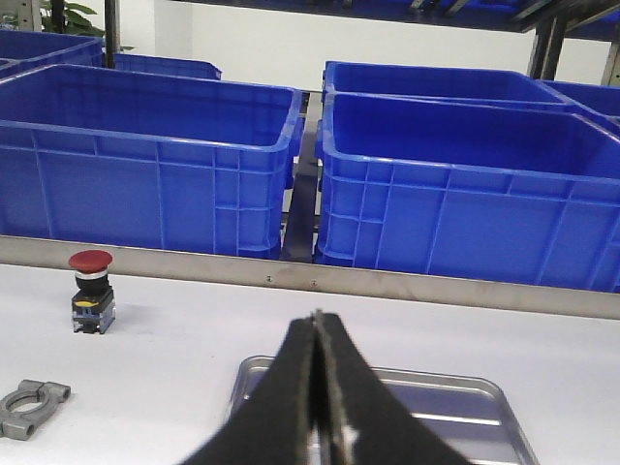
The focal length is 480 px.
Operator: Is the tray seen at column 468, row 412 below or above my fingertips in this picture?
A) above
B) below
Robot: B) below
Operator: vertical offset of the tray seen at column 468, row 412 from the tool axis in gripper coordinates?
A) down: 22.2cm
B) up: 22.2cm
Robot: A) down: 22.2cm
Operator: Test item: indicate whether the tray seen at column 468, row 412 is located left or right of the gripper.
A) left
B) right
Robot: B) right
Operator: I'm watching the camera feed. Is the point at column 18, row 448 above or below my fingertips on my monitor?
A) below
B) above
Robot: A) below
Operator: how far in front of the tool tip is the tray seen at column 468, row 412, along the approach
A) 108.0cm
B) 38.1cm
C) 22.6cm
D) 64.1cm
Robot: C) 22.6cm
